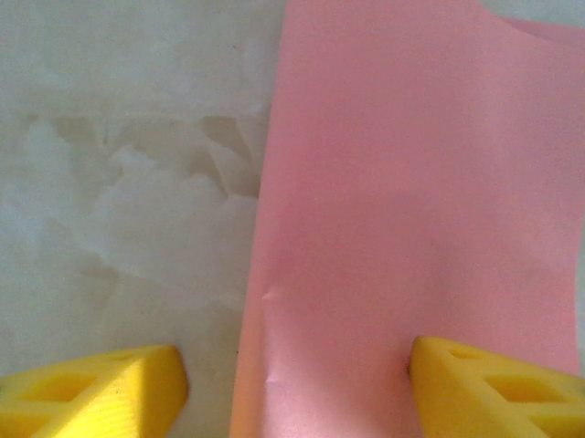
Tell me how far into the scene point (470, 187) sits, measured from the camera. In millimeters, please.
93
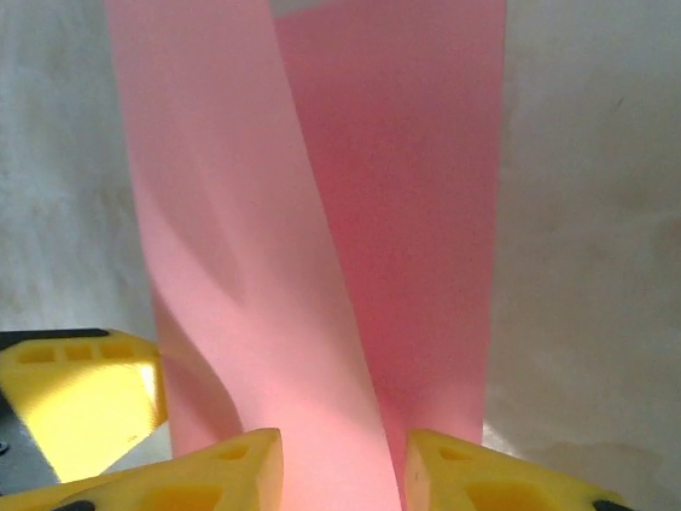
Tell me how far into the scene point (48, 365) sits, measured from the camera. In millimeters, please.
146
